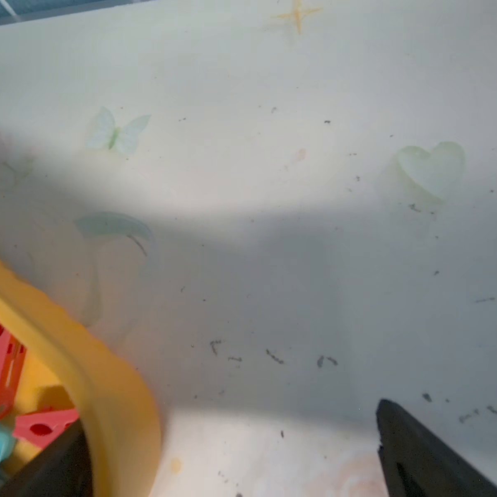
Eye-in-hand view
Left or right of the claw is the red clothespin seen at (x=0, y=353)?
left
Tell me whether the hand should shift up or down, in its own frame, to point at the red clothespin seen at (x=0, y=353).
down
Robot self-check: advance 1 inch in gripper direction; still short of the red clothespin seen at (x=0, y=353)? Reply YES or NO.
YES
